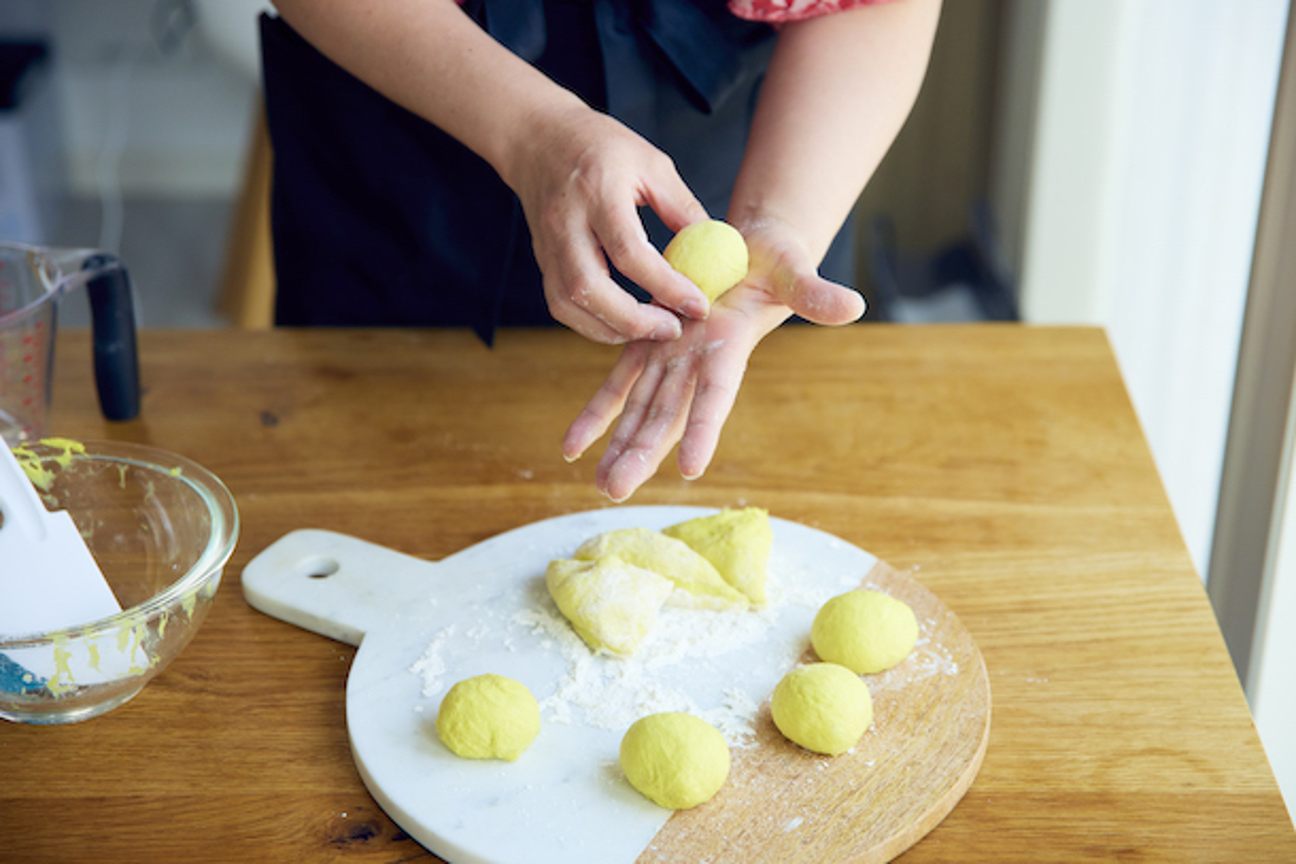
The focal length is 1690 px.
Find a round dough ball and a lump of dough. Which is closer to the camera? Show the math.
Round dough ball: pixel (674, 758), depth ~ 73.8 cm
Lump of dough: pixel (668, 565), depth ~ 86.9 cm
Comparison: 73.8 < 86.9
Closer to the camera: round dough ball
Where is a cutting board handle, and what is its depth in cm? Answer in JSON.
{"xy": [332, 582], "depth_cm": 88.1}
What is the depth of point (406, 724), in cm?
79.4
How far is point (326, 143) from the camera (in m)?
1.128
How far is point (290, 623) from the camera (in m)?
0.876
